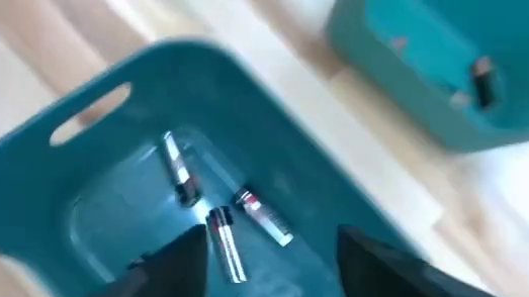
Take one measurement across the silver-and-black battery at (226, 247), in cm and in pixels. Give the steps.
True size ~ 5.0 cm
Edge pixels: (217, 208), (235, 282)
Apparent size = sqrt((235 - 217)**2 + (282 - 208)**2) = 76 px
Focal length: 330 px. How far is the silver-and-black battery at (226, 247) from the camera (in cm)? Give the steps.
Distance = focal length * true size / apparent size = 330 * 5.0 / 76 = 21.7 cm
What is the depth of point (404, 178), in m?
0.28
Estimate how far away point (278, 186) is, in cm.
22.6
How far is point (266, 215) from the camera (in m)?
0.22
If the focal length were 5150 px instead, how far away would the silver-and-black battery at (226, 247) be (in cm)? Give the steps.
Distance = focal length * true size / apparent size = 5150 * 5.0 / 76 = 338.8 cm
